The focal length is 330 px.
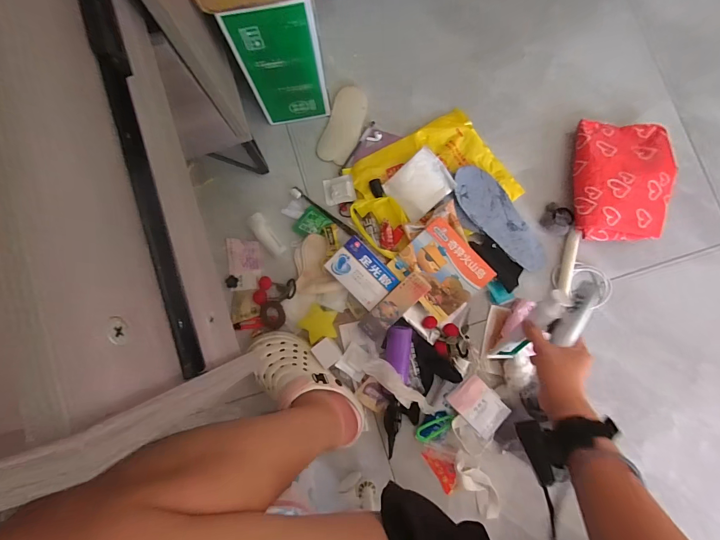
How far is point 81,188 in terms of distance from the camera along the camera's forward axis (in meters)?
0.16

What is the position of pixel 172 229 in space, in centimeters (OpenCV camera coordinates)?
(-13.1, -2.9, 23.3)

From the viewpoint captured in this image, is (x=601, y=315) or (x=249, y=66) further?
(x=601, y=315)

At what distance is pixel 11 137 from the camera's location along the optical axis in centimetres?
13.1

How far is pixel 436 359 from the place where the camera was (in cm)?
62.7

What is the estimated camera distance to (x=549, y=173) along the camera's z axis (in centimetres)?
71.7

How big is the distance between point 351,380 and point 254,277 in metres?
0.28

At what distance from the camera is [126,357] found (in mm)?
153

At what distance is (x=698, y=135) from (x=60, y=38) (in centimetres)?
108.0

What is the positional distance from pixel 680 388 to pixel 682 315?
0.15 m

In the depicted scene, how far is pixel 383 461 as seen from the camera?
63.3 cm

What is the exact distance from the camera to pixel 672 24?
0.75 metres

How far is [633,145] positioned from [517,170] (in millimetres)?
223

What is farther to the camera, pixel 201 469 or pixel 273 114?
pixel 273 114

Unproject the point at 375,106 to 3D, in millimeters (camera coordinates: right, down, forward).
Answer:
(34, -347, 707)

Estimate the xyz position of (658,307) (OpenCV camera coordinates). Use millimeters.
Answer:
(609, 76, 681)

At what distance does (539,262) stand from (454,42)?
512 mm

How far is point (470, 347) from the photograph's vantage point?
0.64m

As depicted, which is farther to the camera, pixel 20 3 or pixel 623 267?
pixel 623 267

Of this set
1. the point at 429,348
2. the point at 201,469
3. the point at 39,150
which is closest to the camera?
the point at 39,150

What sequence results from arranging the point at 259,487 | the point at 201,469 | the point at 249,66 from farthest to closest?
the point at 249,66 > the point at 259,487 > the point at 201,469

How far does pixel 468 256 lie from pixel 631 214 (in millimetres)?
345

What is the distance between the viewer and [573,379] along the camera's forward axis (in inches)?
16.69
